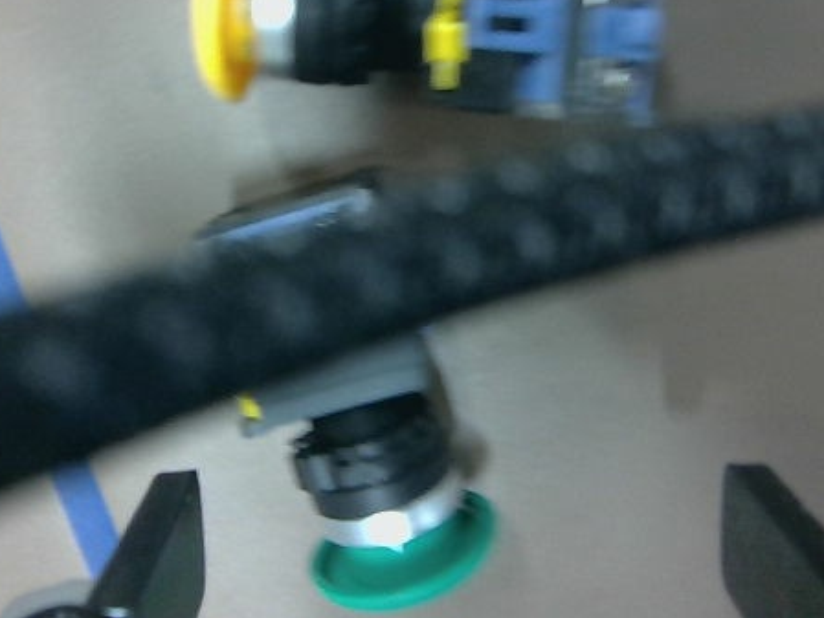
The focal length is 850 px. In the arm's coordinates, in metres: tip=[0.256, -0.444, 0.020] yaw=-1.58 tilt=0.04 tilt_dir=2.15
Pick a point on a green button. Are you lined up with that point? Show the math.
Green button: pixel (395, 547)
Spot straight below the gripper: (453, 468)
Error right in the image ≈ -0.012 m
Error up in the image ≈ -0.016 m
Image right, in the arm's axes = (cos(yaw), sin(yaw)) = (cos(-1.58), sin(-1.58)) = (-0.009, -1.000)
Image up, in the arm's axes = (-sin(yaw), cos(yaw)) = (1.000, -0.009)
Move = error right × image right + error up × image up = -0.012 × (-0.009, -1.000) + (-0.016) × (1.000, -0.009) = (-0.016, 0.012) m
Goal = tip + move = (0.256, -0.444) + (-0.016, 0.012) = (0.240, -0.432) m
Length of the move = √((-0.016)² + 0.012²) = 0.02000 m
Lined up (within 0.02 m)? 0.02000 ≥ 0.02, so no
